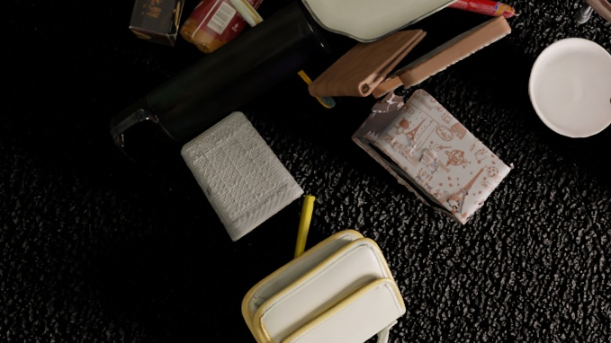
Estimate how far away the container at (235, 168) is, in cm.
90.6
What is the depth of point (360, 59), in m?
0.916
